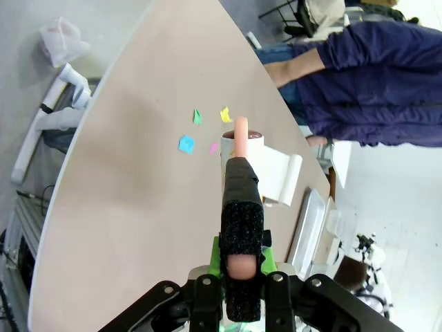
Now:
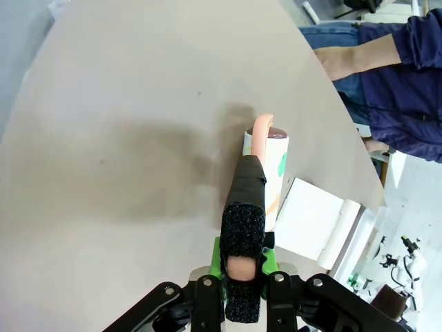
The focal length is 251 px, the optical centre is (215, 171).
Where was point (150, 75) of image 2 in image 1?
[158, 72]
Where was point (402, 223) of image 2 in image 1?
[357, 229]
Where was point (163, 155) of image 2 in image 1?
[164, 114]
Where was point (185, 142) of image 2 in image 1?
[174, 110]
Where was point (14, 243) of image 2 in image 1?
[89, 143]
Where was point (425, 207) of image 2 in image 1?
[377, 211]
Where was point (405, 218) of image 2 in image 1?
[359, 224]
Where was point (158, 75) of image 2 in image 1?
[162, 72]
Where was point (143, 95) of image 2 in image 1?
[156, 81]
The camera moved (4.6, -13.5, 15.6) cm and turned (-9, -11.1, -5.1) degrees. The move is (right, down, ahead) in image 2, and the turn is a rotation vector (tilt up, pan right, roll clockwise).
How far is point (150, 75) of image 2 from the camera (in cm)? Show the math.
Match in image 1: (158, 72)
Lens distortion: too large to triangulate
Estimated depth ~ 17.8 cm
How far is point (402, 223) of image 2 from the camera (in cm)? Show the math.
Match in image 1: (357, 229)
Lens distortion: too large to triangulate
Estimated depth ~ 276.2 cm
